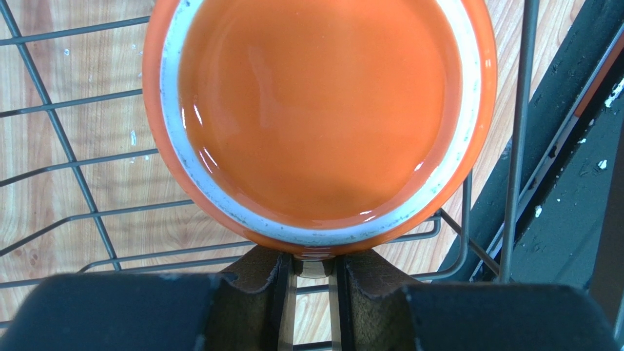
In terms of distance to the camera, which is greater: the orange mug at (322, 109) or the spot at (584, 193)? spot at (584, 193)
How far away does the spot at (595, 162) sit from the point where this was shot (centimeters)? 19
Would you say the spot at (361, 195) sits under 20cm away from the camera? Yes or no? Yes
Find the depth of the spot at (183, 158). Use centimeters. 8
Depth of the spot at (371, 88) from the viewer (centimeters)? 8
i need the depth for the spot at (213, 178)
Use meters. 0.09
